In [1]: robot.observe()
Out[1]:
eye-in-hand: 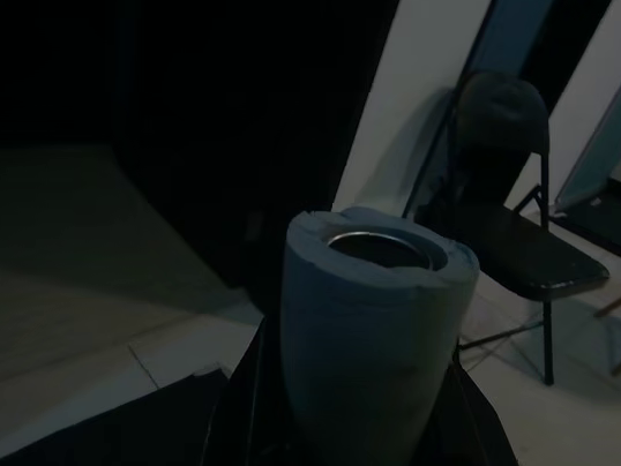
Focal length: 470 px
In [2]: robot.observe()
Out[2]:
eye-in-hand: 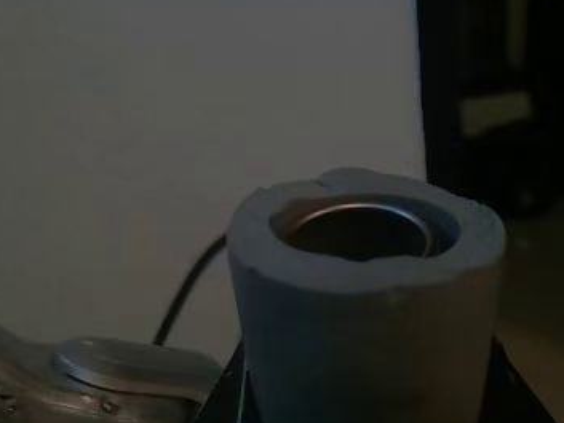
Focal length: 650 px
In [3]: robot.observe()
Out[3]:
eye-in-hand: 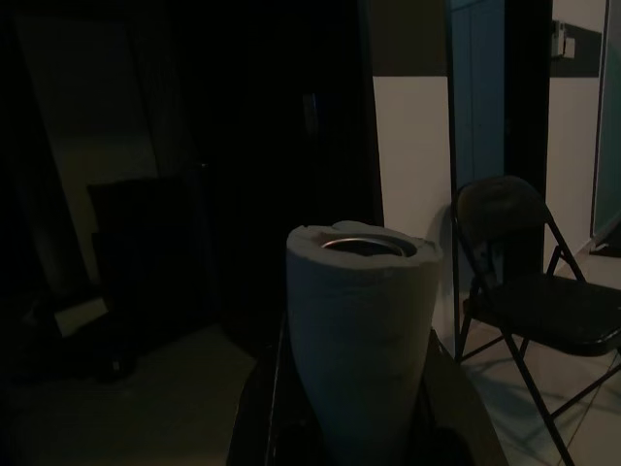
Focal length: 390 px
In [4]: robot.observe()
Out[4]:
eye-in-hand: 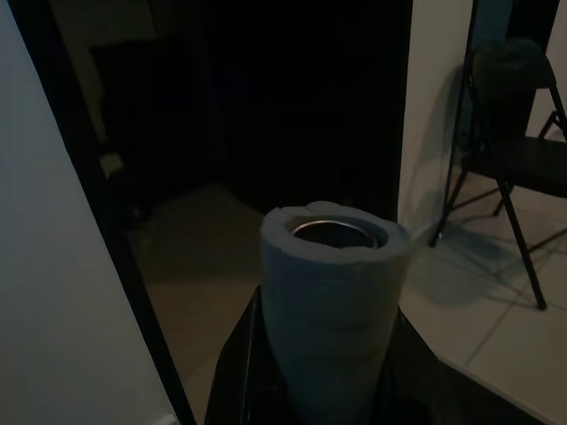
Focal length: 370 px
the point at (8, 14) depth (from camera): 38.0 centimetres.
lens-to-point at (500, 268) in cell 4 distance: 114.8 centimetres.
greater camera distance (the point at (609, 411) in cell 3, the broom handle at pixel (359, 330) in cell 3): The point at (609, 411) in cell 3.
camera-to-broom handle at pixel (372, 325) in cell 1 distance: 5.9 centimetres.
